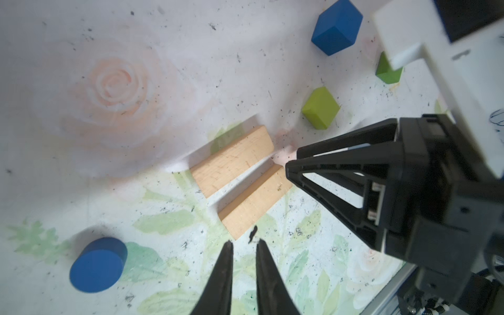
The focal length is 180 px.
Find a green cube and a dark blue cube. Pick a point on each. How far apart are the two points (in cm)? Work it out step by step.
Green cube: pixel (321, 108), depth ≈ 18.1 cm
Dark blue cube: pixel (338, 23), depth ≈ 16.2 cm
Difference in the image plane ≈ 6.9 cm
Depth difference = 18.1 - 16.2 = 1.9 cm
Straight-line distance = sqrt(difference in the image plane^2 + depth difference^2) = sqrt(6.9^2 + 1.9^2) = 7.2 cm
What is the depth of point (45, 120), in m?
0.115
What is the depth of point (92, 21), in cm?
11.9
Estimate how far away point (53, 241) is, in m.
0.122
